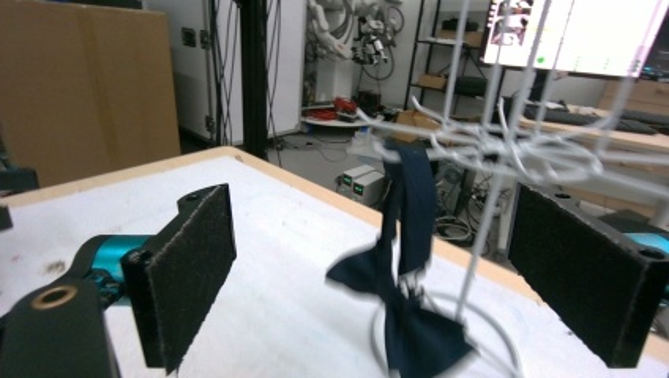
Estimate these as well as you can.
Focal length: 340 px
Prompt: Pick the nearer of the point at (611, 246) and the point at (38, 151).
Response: the point at (611, 246)

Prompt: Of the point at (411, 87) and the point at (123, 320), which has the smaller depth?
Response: the point at (123, 320)

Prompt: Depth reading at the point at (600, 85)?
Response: 217.7 cm

